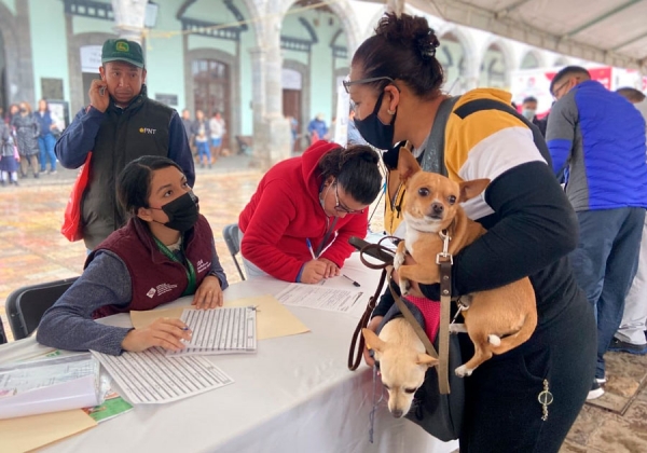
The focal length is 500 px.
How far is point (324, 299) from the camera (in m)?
1.863
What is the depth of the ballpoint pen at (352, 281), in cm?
211.3
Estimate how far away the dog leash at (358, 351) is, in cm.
130.9
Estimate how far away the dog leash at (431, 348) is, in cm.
105.4
